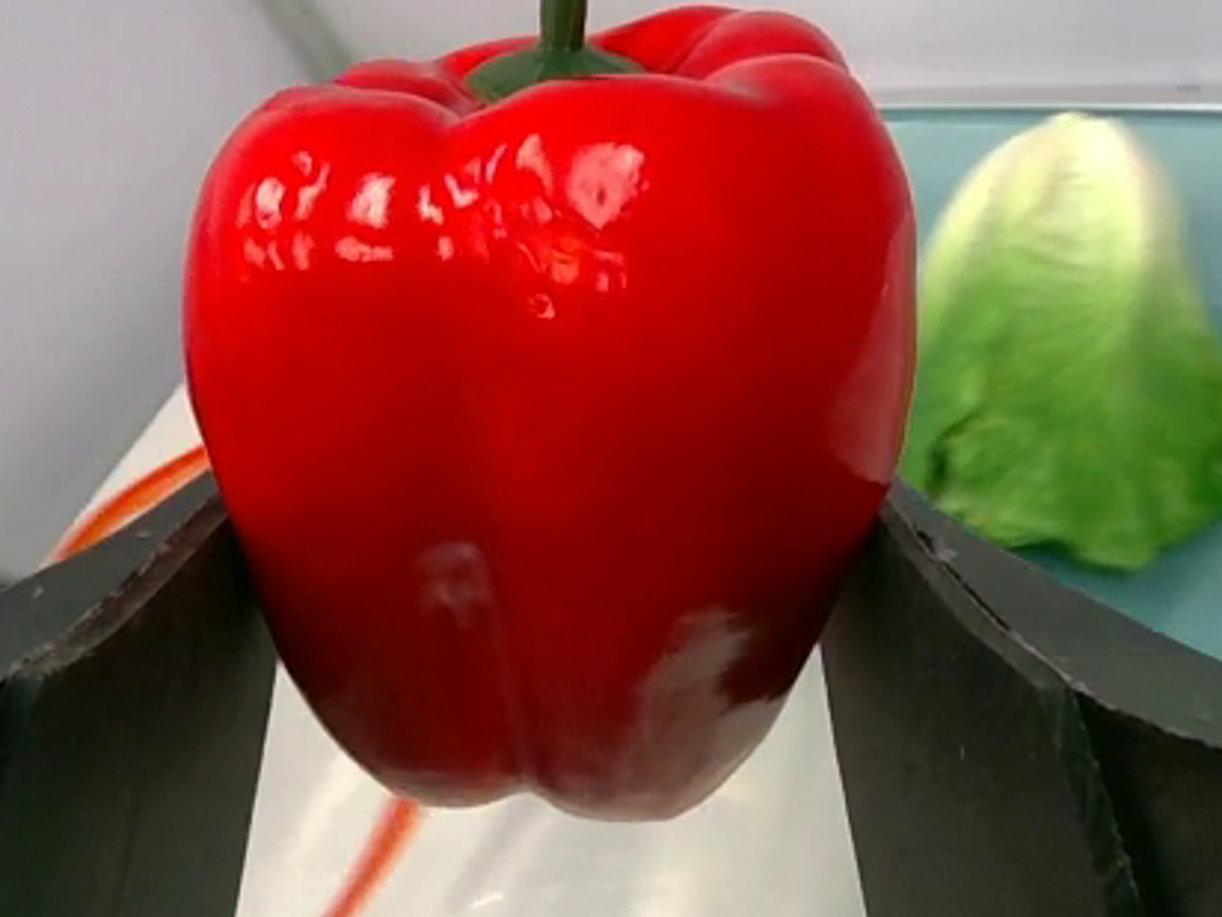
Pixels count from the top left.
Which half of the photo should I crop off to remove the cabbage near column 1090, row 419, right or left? Right.
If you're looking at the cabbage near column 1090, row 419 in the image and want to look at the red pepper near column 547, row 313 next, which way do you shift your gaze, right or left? Left.
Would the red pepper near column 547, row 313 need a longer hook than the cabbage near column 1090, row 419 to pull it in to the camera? No.
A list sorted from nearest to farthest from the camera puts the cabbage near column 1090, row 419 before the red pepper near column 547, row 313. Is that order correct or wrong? Wrong.
